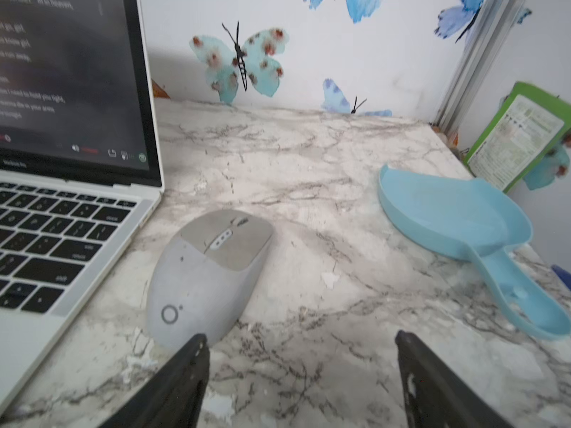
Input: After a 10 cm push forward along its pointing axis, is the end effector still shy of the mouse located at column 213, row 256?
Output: no
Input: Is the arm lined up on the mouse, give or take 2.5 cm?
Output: no
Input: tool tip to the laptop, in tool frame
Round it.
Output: left: 23 cm / up: 1 cm / forward: 15 cm
